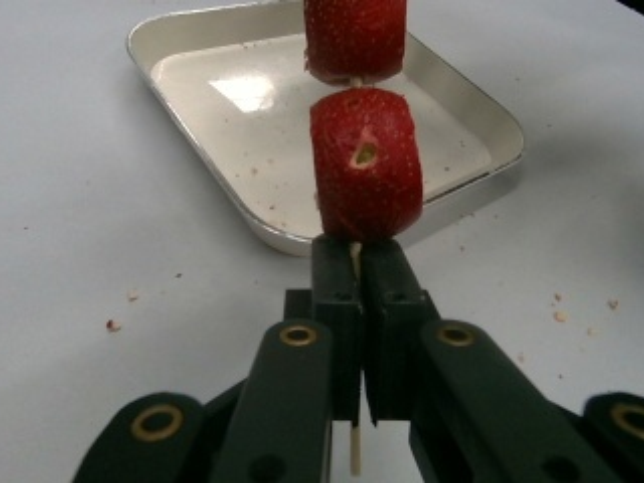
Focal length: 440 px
Q: What's farther from the viewpoint: the tray at (212,61) or point (99,345)?
(a) the tray at (212,61)
(b) point (99,345)
A: (a)
Q: distance from camera to the thin wooden skewer at (355,260)?
(a) 0.022 metres
(b) 0.011 metres
(c) 0.045 metres
(d) 0.093 metres
A: (d)
Q: depth of point (409,387)
(a) 0.240 metres
(b) 0.135 metres
(c) 0.075 metres
A: (c)
